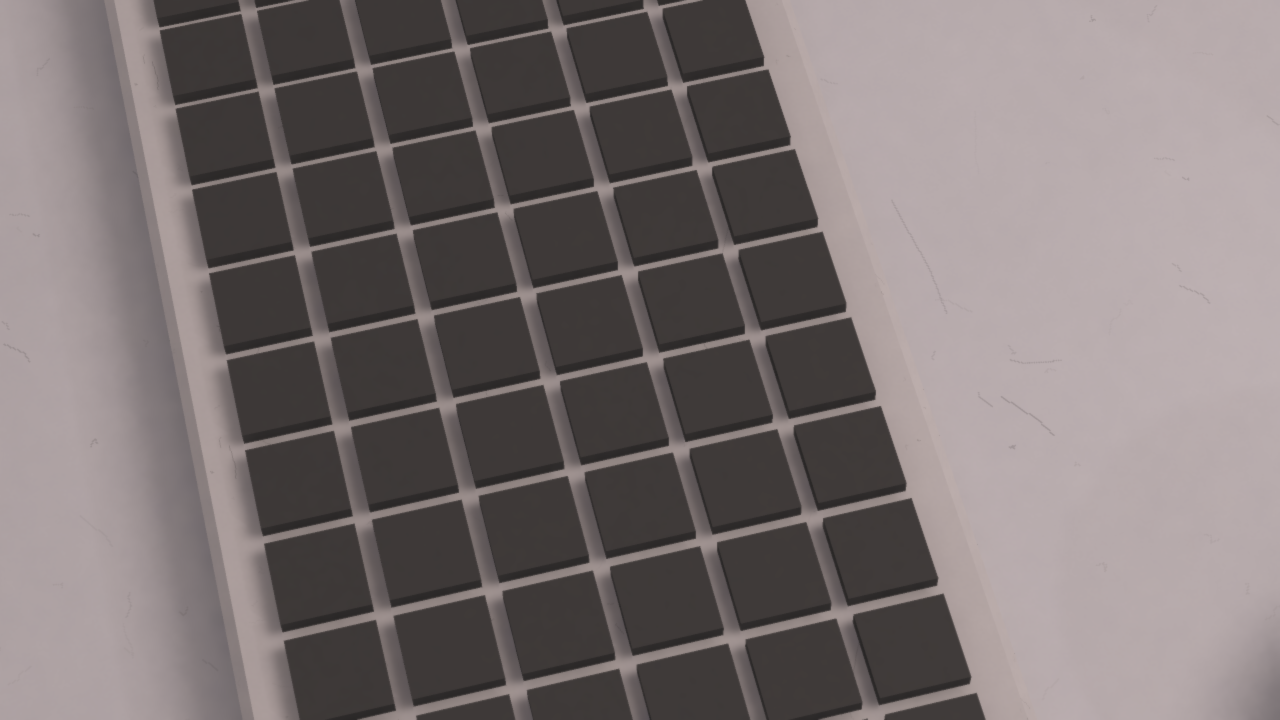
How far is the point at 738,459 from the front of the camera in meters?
0.51

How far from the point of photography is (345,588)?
496mm

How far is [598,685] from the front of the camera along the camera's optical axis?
0.49 metres

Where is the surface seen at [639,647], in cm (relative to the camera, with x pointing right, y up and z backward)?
(0.0, -4.9, -49.0)

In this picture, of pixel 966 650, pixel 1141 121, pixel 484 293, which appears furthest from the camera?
pixel 1141 121

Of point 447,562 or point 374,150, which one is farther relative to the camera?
point 374,150

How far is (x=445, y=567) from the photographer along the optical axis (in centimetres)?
49.8

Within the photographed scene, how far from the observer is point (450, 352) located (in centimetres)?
52.0

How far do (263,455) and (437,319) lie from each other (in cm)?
4.1

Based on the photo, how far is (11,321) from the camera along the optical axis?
0.54 metres

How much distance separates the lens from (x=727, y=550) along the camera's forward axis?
49.9 cm

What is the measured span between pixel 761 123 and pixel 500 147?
0.05 meters

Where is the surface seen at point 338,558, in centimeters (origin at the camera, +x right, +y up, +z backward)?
(-5.2, -3.4, -49.9)

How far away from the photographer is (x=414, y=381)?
1.696 feet

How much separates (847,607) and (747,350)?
0.05m

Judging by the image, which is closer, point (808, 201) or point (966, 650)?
point (966, 650)

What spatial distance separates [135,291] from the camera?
0.55m

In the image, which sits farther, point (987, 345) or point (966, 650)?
point (987, 345)

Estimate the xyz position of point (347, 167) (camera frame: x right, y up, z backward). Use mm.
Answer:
(-55, 36, -540)

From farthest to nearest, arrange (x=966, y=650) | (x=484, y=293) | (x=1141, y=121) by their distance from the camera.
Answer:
1. (x=1141, y=121)
2. (x=484, y=293)
3. (x=966, y=650)

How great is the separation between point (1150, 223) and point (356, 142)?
15.2 centimetres

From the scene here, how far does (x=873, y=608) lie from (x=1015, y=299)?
78 millimetres

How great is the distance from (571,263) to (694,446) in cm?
4.3
